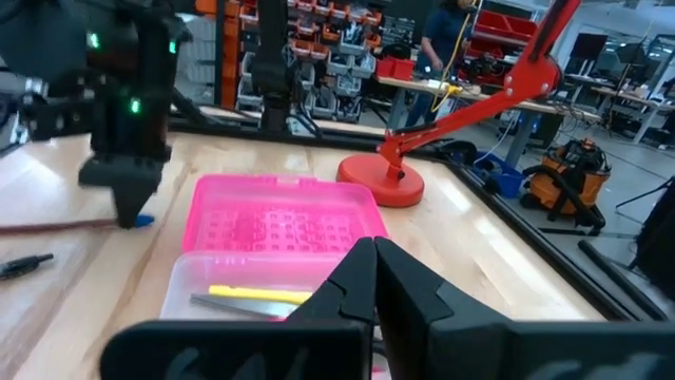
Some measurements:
**Between the surface at column 411, row 74 and the surface at column 506, row 243, what's closest to the camera?**
Looks like the surface at column 506, row 243.

**I want to know how far the surface at column 208, row 315 is from the surface at column 443, row 83. Report lengths in cm.**
My estimate is 232.9 cm.

**Identify whichever of the surface at column 583, row 146 and the surface at column 59, row 277 lies farther from the camera.**
That's the surface at column 583, row 146.

**what depth is the surface at column 536, row 280 at
Report lengths in cm.**
I'd estimate 41.9 cm.

**I'd like to know the distance between the surface at column 583, row 146 and the surface at column 506, row 243. Report lengths in cm.**
Approximately 250.8 cm.

**Camera distance of the surface at column 443, row 83 (cm)?**
That's 230.1 cm.

